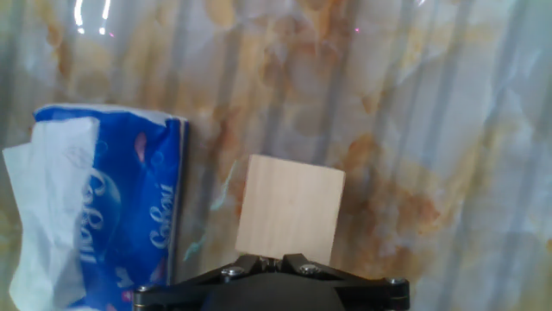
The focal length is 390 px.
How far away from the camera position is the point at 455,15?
287 millimetres

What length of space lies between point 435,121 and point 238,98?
149 millimetres

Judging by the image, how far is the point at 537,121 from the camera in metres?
0.295

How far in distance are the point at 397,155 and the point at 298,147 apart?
0.247 ft

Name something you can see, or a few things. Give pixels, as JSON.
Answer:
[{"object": "block", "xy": [290, 210]}]

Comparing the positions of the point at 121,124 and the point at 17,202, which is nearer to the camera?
the point at 121,124

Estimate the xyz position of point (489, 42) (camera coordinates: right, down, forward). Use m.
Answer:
(0.156, -0.080, 0.289)

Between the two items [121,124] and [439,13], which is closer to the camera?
[121,124]

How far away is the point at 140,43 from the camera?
28.7 cm

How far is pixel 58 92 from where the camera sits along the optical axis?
0.956 ft

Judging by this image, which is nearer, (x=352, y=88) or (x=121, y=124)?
(x=121, y=124)

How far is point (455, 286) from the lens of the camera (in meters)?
0.307

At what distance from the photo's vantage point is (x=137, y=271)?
265 millimetres

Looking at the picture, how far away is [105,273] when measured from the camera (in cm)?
25.2

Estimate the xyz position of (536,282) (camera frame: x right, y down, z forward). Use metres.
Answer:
(0.203, 0.102, 0.307)

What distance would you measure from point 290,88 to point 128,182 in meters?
0.133

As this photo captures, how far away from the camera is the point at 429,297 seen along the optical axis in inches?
12.13

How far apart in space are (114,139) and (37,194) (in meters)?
0.057
